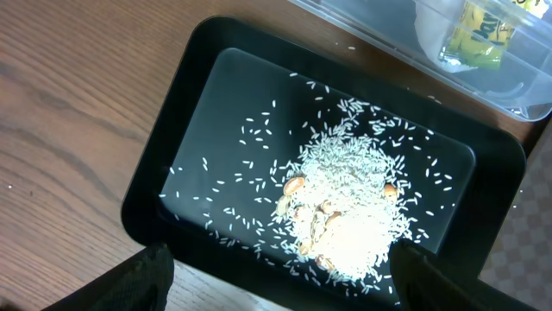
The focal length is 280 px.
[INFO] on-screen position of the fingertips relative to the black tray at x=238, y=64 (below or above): below
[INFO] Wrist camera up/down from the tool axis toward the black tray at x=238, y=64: up
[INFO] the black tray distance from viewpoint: 249 millimetres
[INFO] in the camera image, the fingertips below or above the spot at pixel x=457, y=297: above
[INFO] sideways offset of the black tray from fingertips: left by 35 millimetres
